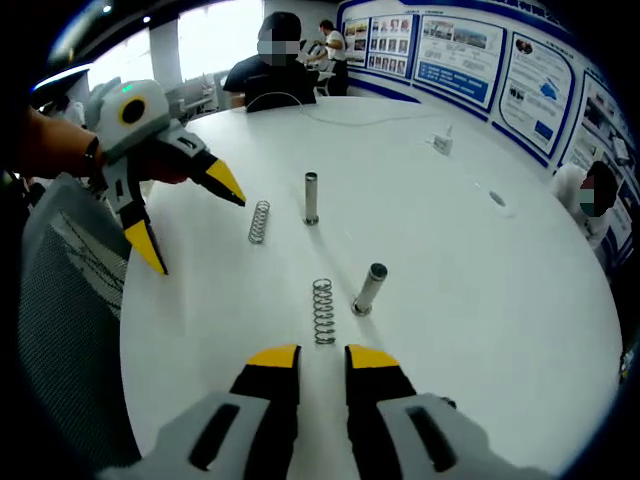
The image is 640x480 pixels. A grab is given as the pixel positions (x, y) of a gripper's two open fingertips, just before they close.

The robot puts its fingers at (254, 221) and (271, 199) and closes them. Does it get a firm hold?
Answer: No

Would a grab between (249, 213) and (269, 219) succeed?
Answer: Yes

